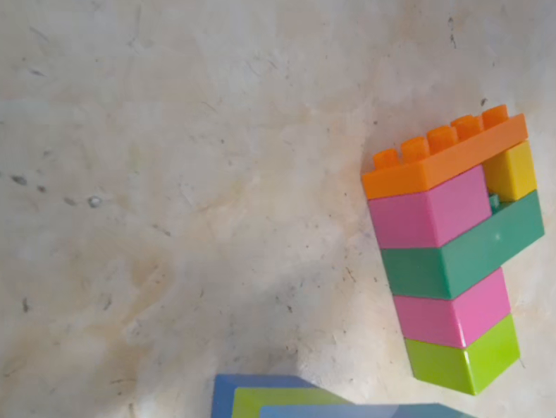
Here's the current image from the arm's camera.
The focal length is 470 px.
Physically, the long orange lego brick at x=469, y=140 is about 65 millimetres in length.
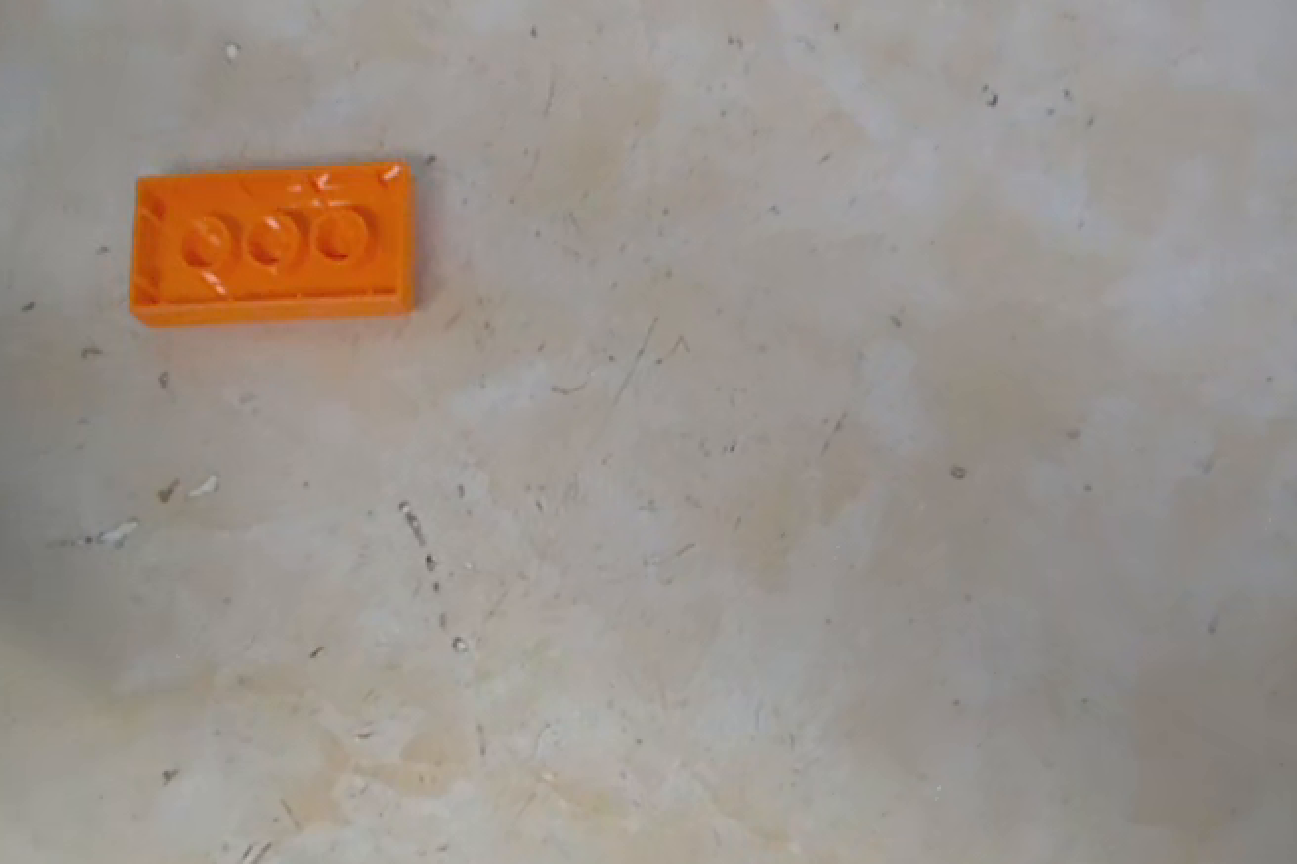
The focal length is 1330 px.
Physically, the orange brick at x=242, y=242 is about 65 millimetres in length.
